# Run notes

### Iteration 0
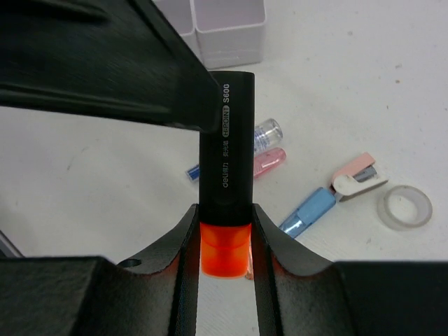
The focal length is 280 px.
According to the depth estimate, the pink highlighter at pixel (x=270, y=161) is 34.7cm from the camera.
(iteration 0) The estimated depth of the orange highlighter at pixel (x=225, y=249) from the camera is 13.9cm.
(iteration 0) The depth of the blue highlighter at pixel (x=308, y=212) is 31.5cm.

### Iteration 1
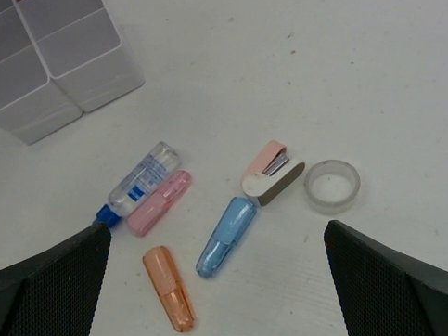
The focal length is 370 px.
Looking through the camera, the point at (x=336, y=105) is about 39.9cm away.
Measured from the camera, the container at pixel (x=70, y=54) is 45.1cm away.
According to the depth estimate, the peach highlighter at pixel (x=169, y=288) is 33.8cm from the camera.
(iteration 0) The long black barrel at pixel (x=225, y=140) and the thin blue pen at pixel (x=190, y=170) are 22.3cm apart.

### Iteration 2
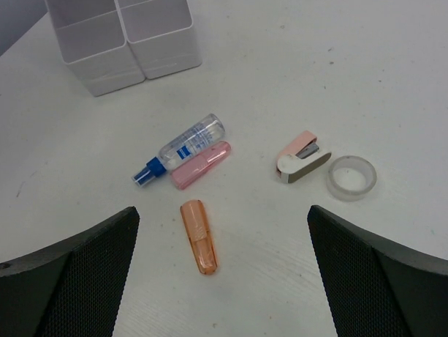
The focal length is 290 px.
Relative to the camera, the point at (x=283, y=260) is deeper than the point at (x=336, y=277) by 19.1cm.

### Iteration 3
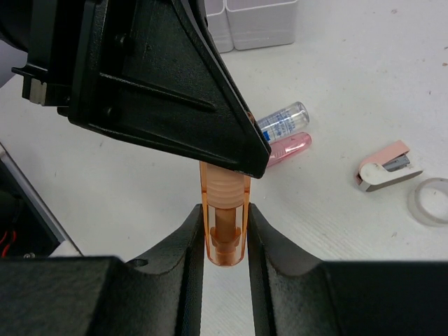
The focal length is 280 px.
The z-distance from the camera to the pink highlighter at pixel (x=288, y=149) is 33.6cm.
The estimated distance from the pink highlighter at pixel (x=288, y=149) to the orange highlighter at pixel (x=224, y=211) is 21.9cm.
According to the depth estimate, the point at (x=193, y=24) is 10.8cm from the camera.
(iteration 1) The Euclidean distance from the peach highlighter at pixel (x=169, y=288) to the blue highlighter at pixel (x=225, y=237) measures 7.1cm.
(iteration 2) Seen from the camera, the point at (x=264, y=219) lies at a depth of 32.7cm.

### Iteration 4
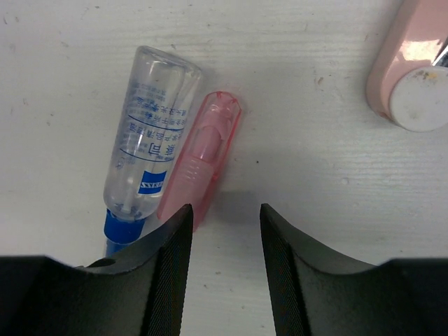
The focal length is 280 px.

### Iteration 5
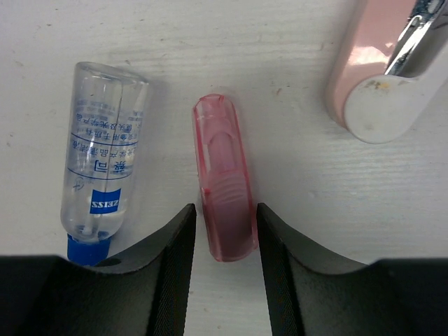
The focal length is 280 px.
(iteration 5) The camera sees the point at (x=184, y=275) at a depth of 10.8cm.
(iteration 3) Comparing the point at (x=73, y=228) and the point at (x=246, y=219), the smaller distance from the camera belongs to the point at (x=246, y=219).
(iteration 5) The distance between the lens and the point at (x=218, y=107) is 13.3cm.
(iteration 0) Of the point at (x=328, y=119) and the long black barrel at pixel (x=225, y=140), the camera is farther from the point at (x=328, y=119).
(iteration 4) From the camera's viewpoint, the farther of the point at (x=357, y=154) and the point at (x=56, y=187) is the point at (x=56, y=187).
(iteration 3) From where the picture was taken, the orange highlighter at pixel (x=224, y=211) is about 13.5cm away.
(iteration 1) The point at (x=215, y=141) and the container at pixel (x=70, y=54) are 21.5cm apart.
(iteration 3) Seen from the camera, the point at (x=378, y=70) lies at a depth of 36.2cm.
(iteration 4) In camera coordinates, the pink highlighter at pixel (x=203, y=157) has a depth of 14.6cm.
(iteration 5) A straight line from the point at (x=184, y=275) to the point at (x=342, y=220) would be 8.7cm long.
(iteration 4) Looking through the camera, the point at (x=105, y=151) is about 16.9cm away.
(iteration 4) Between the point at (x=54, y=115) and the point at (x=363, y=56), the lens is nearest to the point at (x=363, y=56).
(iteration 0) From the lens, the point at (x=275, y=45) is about 43.1cm away.
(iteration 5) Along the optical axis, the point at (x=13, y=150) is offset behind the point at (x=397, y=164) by 3.2cm.
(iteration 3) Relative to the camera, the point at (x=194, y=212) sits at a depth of 12.8cm.
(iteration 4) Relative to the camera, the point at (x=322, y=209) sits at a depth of 15.7cm.
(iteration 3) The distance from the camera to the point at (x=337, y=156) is 33.3cm.
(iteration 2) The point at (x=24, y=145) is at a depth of 43.4cm.
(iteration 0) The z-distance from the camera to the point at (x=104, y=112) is 6.8cm.
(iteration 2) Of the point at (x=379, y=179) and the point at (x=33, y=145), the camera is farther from the point at (x=33, y=145).
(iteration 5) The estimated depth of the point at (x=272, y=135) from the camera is 13.8cm.
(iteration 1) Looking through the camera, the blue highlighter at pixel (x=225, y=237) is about 34.6cm away.
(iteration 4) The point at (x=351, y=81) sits 13.3cm from the camera.
